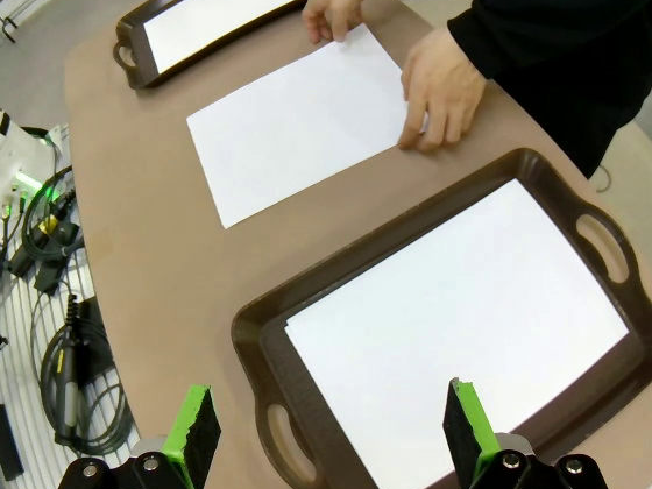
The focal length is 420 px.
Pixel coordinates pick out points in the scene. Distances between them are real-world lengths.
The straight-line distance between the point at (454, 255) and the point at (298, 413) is 22.5 cm.
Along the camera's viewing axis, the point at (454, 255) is 42.1 cm out.
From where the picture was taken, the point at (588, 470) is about 7.6 cm away.
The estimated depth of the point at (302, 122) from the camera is 53.3 cm.
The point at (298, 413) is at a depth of 39.2 cm.
